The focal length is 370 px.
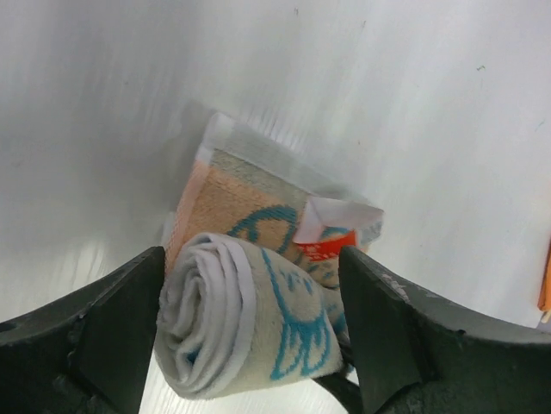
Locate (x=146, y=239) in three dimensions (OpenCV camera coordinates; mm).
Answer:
(-57, 14, 162)

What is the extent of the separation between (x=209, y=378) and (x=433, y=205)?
0.768ft

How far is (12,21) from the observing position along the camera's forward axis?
0.357 feet

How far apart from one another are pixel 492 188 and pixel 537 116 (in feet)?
0.250

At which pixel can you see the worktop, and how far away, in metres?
[15,128], 0.119 metres

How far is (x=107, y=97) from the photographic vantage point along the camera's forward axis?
0.433 feet

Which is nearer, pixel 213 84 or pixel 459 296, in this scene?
pixel 213 84

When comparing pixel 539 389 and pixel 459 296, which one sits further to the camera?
pixel 459 296

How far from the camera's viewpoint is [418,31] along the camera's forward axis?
0.215 m

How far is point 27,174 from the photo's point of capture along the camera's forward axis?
12.5cm

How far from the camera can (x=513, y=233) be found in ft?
1.356

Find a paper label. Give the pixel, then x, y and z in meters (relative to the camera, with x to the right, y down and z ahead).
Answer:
(336, 225), at (0.032, 0.010, 0.199)

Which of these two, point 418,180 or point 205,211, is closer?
point 205,211

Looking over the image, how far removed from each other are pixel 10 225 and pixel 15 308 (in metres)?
0.036

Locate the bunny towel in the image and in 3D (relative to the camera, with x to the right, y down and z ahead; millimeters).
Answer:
(248, 329), at (-9, 40, 123)

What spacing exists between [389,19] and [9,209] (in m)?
0.198

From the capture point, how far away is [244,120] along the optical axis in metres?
0.170

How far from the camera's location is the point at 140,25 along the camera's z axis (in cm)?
13.0

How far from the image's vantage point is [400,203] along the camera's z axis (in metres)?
0.268

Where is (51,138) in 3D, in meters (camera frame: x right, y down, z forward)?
(-0.079, -0.024, 0.126)
